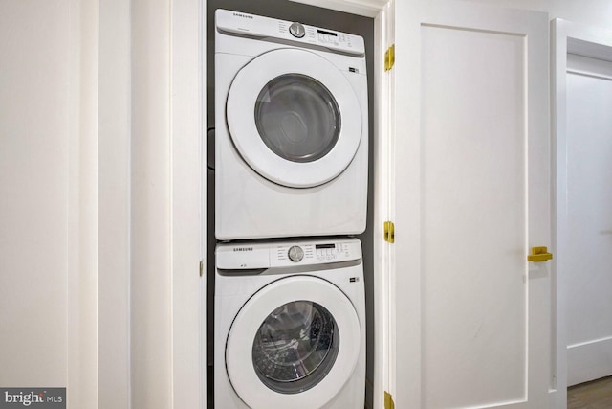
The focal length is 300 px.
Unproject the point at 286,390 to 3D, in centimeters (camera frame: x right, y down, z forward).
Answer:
(-8, 77, 125)

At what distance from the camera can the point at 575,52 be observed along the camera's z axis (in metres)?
1.71

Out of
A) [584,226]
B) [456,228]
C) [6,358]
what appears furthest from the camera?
[584,226]

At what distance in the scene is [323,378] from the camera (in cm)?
129

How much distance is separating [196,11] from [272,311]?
1140mm

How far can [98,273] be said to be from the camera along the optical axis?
37.6 inches

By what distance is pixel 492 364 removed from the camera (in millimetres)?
1364

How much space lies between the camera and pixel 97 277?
3.16 ft

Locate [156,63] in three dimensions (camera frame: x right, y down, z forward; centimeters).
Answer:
(-51, -48, 102)

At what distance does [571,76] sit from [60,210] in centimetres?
261

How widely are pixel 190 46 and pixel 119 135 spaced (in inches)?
15.2

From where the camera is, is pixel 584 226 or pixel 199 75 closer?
pixel 199 75

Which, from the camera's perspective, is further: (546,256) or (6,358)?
(546,256)

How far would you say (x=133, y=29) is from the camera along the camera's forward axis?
39.4 inches

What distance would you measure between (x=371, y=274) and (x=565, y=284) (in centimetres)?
100

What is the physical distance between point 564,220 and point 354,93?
1290 millimetres

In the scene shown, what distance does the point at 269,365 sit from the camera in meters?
1.26

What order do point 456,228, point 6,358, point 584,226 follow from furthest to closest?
point 584,226 → point 456,228 → point 6,358

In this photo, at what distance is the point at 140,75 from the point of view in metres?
1.01

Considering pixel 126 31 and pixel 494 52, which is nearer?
pixel 126 31

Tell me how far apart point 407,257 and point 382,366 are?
1.68ft

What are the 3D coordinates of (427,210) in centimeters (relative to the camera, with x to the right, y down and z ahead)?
(52, 2, 129)

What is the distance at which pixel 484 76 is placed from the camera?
4.38ft
